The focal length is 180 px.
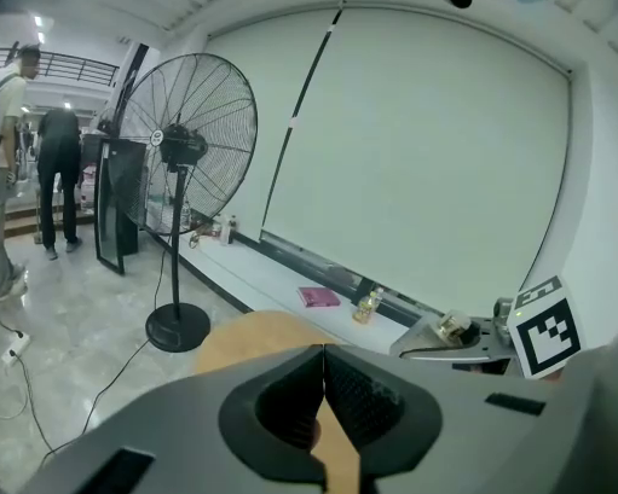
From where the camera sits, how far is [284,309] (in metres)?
1.100

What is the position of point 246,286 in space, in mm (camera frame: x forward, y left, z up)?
(1235, 442, -276)

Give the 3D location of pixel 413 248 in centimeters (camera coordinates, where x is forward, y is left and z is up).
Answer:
(92.3, -57.4, -0.1)

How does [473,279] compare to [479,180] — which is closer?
[479,180]

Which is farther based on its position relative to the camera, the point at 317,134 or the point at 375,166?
the point at 317,134

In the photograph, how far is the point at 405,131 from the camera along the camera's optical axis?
0.843 m

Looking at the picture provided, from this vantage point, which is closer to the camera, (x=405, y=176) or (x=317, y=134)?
(x=405, y=176)

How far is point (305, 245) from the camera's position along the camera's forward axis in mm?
1205

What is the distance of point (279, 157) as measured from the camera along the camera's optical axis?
118.9 centimetres

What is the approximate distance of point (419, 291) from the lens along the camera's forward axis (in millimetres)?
935

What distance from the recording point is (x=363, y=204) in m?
1.007

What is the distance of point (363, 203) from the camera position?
100.7 cm

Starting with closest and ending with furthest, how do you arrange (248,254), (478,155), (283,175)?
1. (478,155)
2. (283,175)
3. (248,254)

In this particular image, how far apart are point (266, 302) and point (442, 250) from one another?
1.113 m

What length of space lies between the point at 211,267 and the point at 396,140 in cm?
154.9

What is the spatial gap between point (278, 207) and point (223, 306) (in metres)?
0.876

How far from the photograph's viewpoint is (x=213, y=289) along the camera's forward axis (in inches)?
56.25

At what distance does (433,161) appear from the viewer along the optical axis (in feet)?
2.654

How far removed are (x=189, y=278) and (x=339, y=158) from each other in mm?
1552

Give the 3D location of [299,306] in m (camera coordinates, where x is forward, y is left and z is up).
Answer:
(1.028, 0.059, -0.344)

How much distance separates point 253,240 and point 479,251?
157.7 centimetres

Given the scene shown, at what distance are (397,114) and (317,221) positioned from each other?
2.604 ft

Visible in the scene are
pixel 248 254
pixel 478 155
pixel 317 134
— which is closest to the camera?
pixel 478 155
